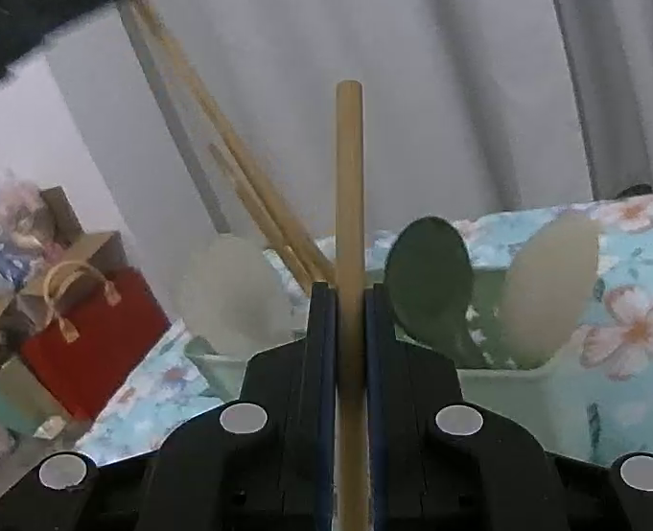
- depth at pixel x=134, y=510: 0.076 m
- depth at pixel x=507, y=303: 0.213 m
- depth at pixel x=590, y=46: 0.964 m
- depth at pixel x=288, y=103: 1.306 m
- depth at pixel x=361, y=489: 0.115 m
